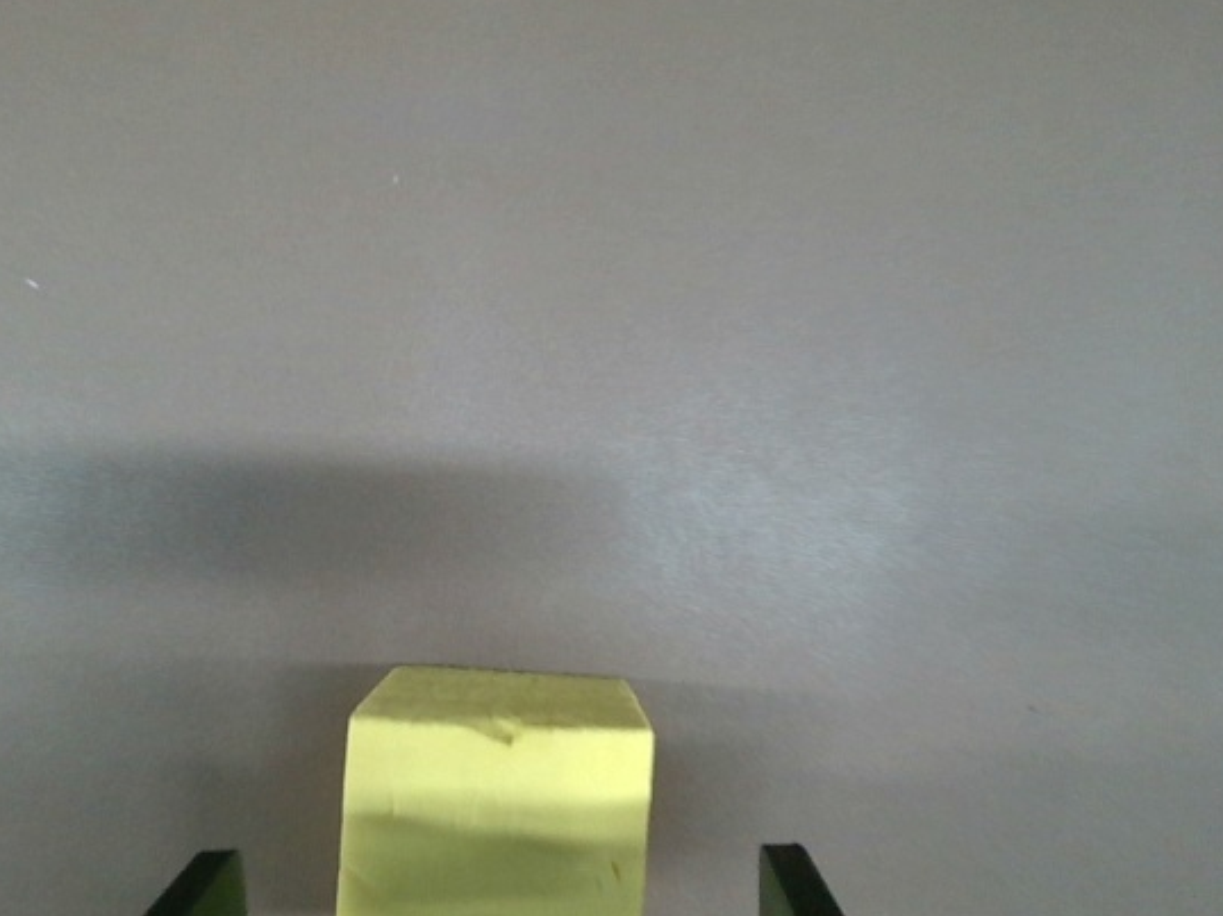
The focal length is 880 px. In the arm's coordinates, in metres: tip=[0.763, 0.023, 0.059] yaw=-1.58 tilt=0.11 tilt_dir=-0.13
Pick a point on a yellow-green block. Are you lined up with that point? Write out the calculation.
Yellow-green block: at (498, 789)
Where the gripper would land: (504, 857)
Gap right in the picture ≈ 0.000 m
Gap up in the picture ≈ 0.014 m
Picture right, in the arm's axes = (cos(yaw), sin(yaw)) = (cos(-1.58), sin(-1.58)) = (-0.009, -1.000)
Picture up, in the arm's axes = (-sin(yaw), cos(yaw)) = (1.000, -0.009)
Move = gap right × picture right + gap up × picture up = 0.000 × (-0.009, -1.000) + 0.014 × (1.000, -0.009) = (0.014, 0.000) m
Target = tip + move = (0.763, 0.023) + (0.014, 0.000) = (0.777, 0.023) m
Length of the move = √(0.014² + 0.000²) = 0.014 m
Lined up (within 0.02 m)? 0.014 < 0.02, so yes
